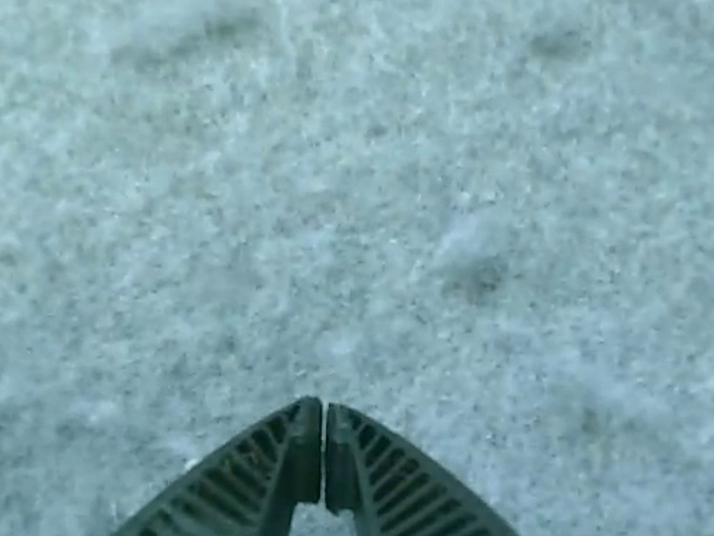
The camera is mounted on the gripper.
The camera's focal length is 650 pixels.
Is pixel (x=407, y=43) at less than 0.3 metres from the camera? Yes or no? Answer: yes
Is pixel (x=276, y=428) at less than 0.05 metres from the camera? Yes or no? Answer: no
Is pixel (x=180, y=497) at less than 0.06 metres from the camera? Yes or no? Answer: no
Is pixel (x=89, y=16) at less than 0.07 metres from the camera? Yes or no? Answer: no
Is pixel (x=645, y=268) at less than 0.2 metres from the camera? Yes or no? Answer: yes
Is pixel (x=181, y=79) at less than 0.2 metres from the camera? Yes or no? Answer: yes
